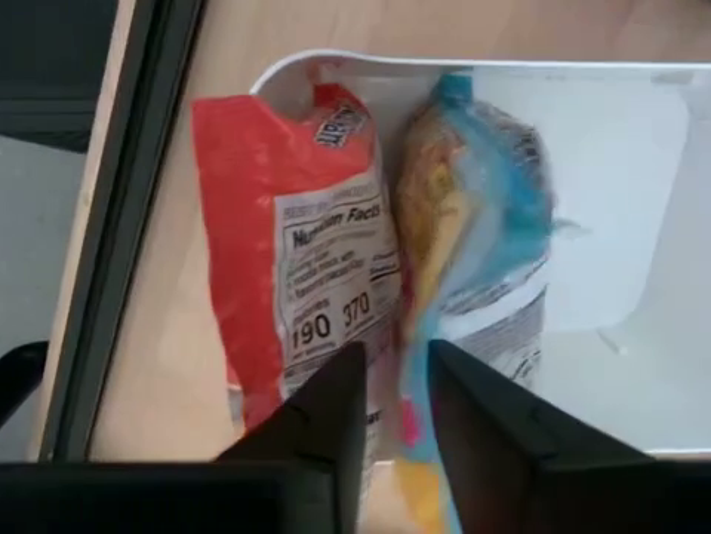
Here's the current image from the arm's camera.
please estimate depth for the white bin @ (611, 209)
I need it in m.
0.231
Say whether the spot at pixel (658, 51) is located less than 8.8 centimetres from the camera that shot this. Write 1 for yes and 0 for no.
0
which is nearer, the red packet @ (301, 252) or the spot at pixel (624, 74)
red packet @ (301, 252)
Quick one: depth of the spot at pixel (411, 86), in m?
0.190
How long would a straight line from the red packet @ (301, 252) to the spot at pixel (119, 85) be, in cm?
13.9
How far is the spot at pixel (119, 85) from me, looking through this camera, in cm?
18.0
